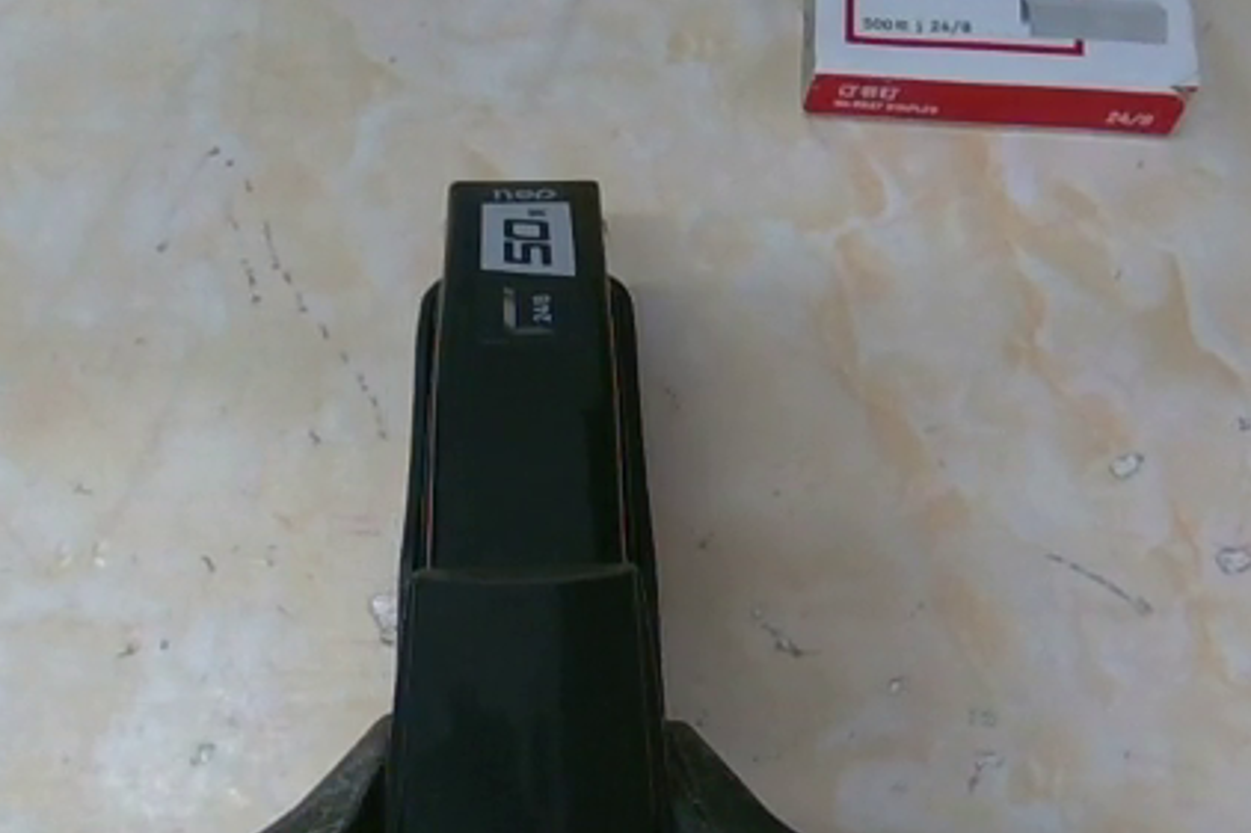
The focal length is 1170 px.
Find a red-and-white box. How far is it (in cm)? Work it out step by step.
Pixel: (973, 19)
Edges: (807, 4), (1192, 29)
Size in pixels = √((1192 - 807)² + (29 - 4)²) = 386 px
Actual size ≈ 6.9 cm
Distance = focal length × actual size / size in pixels = 1170 × 6.9 / 386 = 20.9 cm
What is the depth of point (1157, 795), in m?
0.190
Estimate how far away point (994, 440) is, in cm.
20.3
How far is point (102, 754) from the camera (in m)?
0.194
